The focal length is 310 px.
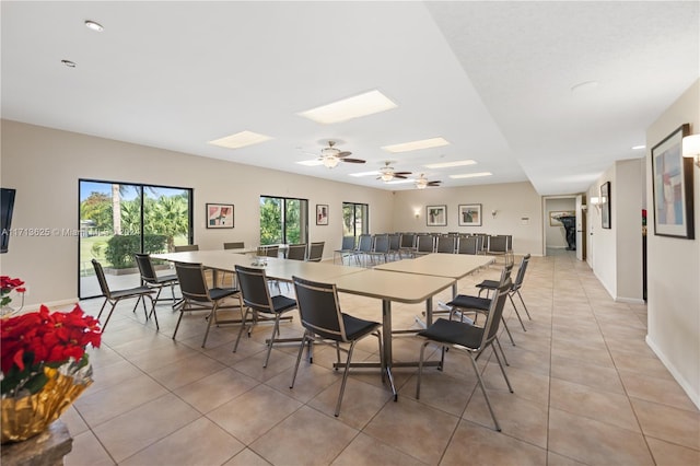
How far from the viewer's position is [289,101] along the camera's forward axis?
3527 millimetres

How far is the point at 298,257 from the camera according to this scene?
555 centimetres

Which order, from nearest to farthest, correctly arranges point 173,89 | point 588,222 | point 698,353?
point 698,353 < point 173,89 < point 588,222

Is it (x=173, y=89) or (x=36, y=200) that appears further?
(x=36, y=200)

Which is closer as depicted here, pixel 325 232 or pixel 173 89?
pixel 173 89

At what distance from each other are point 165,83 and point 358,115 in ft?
7.22

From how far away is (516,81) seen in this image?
223cm

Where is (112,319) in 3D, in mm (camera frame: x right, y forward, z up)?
(-3092, 3971, -1130)

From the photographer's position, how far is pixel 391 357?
8.13 ft

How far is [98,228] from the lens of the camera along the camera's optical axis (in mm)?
5195

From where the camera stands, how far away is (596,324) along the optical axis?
3.69m

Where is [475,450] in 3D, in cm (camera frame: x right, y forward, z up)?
(70, 170, -121)

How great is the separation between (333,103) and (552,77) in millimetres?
2224

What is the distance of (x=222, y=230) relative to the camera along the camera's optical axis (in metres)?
6.86

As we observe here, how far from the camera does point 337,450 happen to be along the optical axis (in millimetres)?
1703

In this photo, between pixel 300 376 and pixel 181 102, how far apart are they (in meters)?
3.34

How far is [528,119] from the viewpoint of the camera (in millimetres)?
3062

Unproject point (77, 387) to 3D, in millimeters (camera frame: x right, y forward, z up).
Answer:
(-817, 915, -463)

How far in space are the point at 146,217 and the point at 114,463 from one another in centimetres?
509

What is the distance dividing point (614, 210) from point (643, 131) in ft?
6.38

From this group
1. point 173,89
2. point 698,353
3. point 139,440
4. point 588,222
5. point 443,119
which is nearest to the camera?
point 139,440

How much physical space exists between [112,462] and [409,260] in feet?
10.8

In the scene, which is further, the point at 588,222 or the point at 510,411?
the point at 588,222
